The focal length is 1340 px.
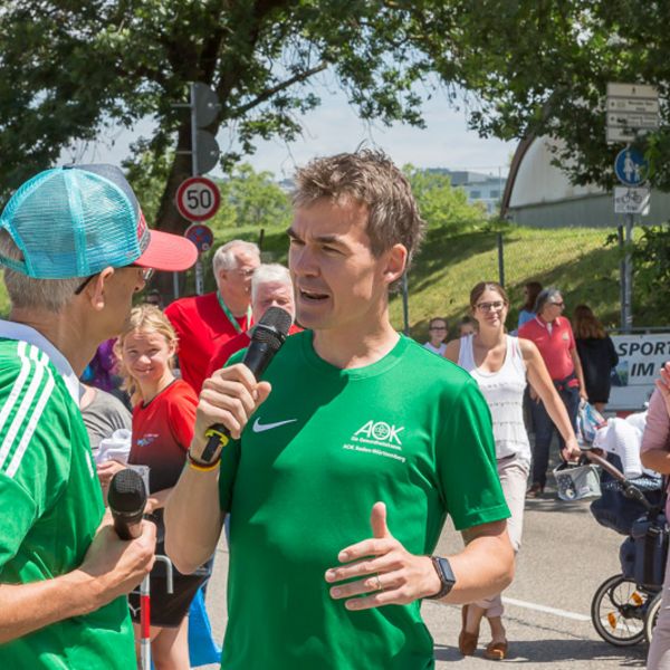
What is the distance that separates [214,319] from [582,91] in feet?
36.8

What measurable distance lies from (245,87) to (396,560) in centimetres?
2730

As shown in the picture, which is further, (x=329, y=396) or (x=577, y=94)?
(x=577, y=94)

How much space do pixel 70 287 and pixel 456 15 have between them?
23.1m

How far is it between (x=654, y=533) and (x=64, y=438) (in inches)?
222

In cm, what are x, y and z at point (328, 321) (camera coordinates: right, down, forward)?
(-1, -3, 315)

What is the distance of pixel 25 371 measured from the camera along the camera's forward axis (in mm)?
2475

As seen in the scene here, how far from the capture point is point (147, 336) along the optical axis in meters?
6.25

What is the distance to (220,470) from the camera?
317 centimetres

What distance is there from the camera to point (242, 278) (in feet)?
25.4

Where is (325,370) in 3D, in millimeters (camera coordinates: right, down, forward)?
(-23, 84, 3199)

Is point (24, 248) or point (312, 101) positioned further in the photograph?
point (312, 101)

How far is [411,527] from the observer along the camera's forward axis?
307 centimetres

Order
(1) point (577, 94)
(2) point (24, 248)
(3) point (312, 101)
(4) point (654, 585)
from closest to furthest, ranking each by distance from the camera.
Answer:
(2) point (24, 248)
(4) point (654, 585)
(1) point (577, 94)
(3) point (312, 101)

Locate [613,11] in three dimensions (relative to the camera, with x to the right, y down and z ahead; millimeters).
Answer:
(3225, -3742, 15555)

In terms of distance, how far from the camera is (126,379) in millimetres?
6492

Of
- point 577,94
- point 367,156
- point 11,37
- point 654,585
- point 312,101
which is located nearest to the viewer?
point 367,156

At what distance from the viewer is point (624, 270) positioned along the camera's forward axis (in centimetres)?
1784

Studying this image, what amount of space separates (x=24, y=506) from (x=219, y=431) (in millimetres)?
568

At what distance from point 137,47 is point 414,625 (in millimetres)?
22218

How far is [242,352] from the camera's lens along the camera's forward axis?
10.3 feet

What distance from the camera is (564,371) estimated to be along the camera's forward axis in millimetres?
15023

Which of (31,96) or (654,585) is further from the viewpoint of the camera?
(31,96)
